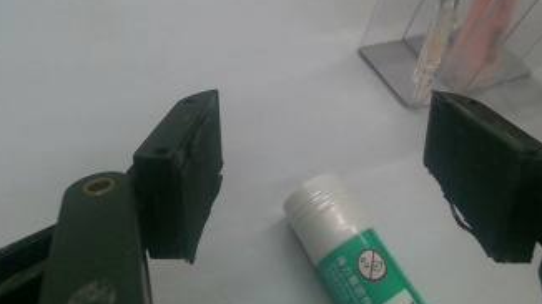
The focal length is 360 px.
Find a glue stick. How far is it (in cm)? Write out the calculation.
Pixel: (366, 283)
Endpoints: (322, 275), (377, 238)
Size in the image = sqrt((377 - 322)^2 + (275 - 238)^2) = 66 px
Actual size: about 2.3 cm
Depth = focal length * actual size / size in the image = 360 * 2.3 / 66 = 12.5 cm
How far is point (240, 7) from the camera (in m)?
0.248
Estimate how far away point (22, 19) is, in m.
0.198
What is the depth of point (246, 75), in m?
0.204
